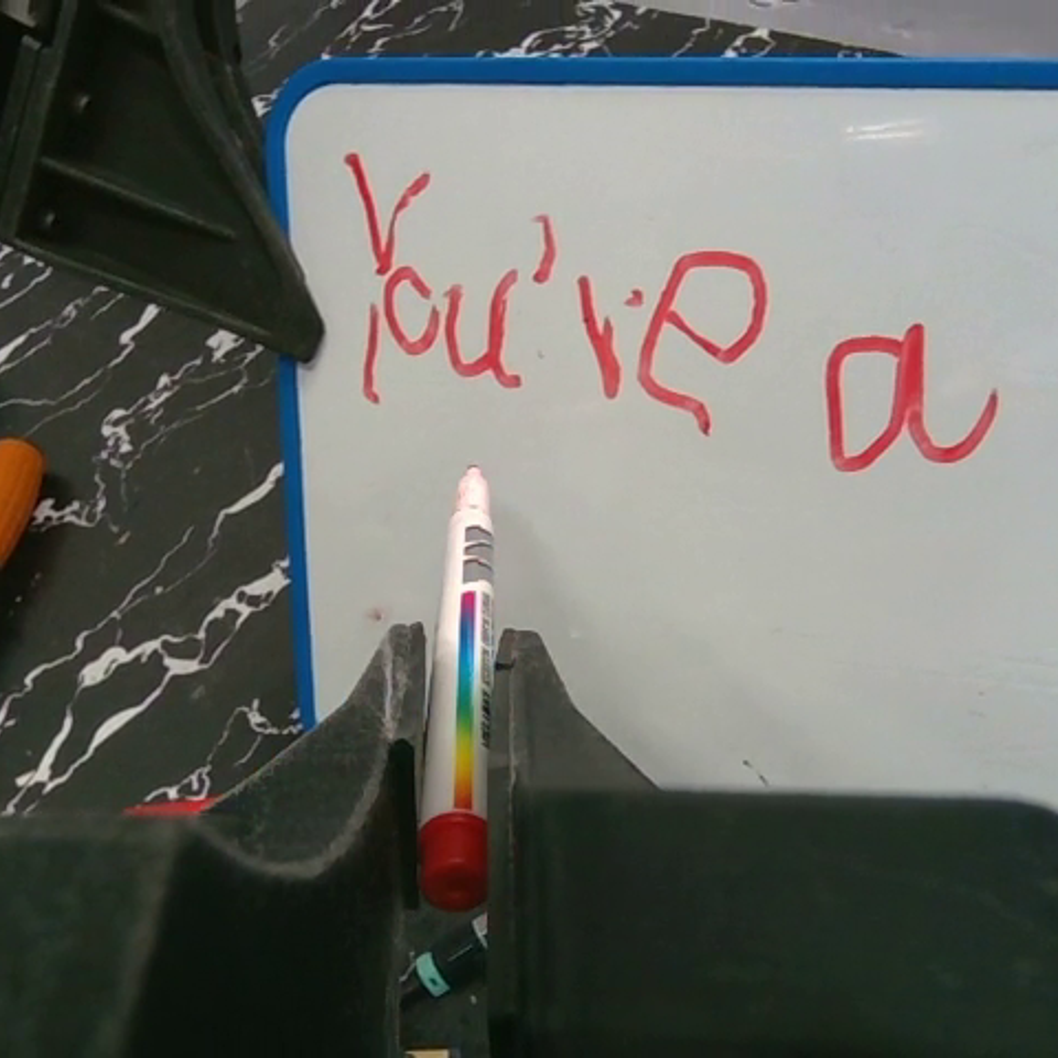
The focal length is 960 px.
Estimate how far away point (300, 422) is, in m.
0.273
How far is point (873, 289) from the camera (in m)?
0.213
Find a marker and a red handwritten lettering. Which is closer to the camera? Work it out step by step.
Marker: pixel (461, 629), depth ≈ 15.7 cm
Red handwritten lettering: pixel (708, 258), depth ≈ 22.3 cm
Depths: 15.7 < 22.3
Closer: marker
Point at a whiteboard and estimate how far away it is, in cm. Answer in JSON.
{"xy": [988, 523], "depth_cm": 22.3}
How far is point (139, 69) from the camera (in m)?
0.230
